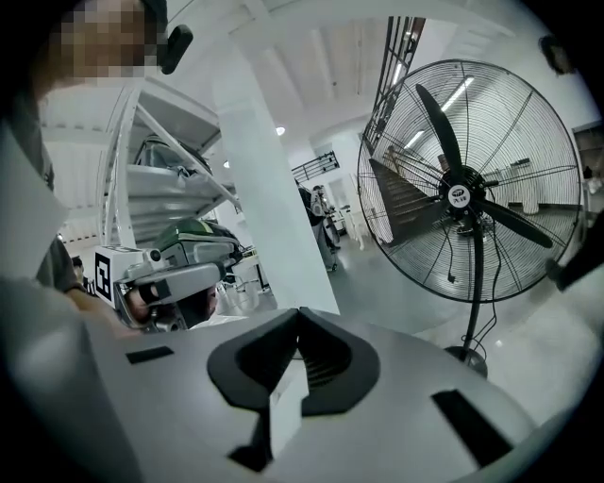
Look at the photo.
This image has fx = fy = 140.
<question>between the spot at <292, 274> and the spot at <192, 288> which is further from camera</question>
<answer>The spot at <292, 274></answer>
<question>What is the depth value of the spot at <280, 150> (cm)?</question>
<answer>62.0 centimetres</answer>
<question>Would you say the spot at <377, 170> sits under 70 centimetres away from the camera?</question>
<answer>Yes</answer>
<question>Camera-to-spot at <278, 253> range (cm)?</question>
<answer>60.8 centimetres</answer>
<question>From this vantage point, how far off is the spot at <252, 226> (cm)?</question>
<answer>59.5 centimetres</answer>
